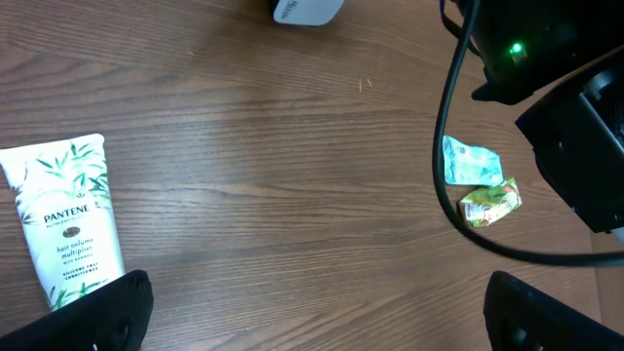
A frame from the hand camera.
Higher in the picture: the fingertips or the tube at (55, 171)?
the tube at (55, 171)
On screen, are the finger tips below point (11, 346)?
no
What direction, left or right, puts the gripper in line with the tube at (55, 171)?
left
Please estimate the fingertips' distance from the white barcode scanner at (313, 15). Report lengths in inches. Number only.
15.6
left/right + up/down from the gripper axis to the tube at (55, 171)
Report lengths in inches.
8.6 left / 1.6 down
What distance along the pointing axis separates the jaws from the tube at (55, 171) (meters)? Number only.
0.171
